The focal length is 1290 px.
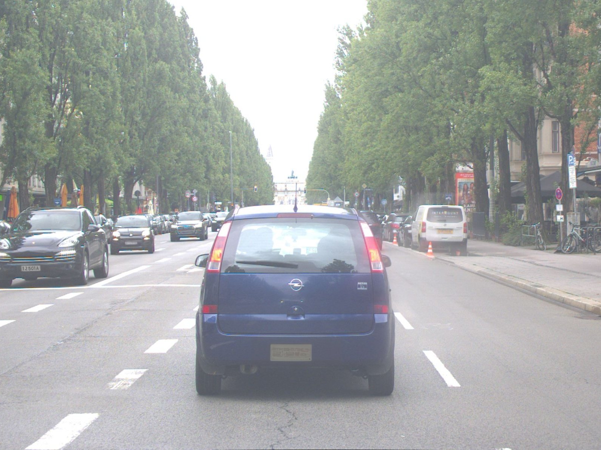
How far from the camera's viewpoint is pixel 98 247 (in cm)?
2720

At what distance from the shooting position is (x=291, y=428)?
31.3ft

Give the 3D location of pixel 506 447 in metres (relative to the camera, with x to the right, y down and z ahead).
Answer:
(1.38, 1.49, 8.62)

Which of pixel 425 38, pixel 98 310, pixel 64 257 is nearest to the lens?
pixel 98 310

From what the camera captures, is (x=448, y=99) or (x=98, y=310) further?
(x=448, y=99)

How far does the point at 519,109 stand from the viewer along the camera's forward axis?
1856 inches

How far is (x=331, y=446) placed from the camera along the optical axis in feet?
28.2

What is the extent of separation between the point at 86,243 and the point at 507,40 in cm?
2605

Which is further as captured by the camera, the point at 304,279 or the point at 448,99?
the point at 448,99

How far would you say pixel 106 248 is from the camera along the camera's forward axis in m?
28.7

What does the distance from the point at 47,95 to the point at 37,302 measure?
5588cm

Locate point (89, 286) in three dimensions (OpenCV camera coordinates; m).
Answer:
(-4.33, 1.25, 26.53)

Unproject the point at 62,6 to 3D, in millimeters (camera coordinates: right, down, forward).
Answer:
(-14311, -13110, 77615)

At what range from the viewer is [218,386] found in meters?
10.2

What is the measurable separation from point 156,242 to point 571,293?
27189mm

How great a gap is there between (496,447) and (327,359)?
1880 millimetres

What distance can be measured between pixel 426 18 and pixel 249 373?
207ft

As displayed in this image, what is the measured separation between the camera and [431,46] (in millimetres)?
62025

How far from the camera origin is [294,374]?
992cm

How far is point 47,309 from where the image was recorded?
20657 mm

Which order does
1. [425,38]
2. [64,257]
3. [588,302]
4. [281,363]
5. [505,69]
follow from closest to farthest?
1. [281,363]
2. [588,302]
3. [64,257]
4. [505,69]
5. [425,38]

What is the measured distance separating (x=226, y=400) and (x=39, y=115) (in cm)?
6067

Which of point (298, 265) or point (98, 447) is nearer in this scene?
point (98, 447)
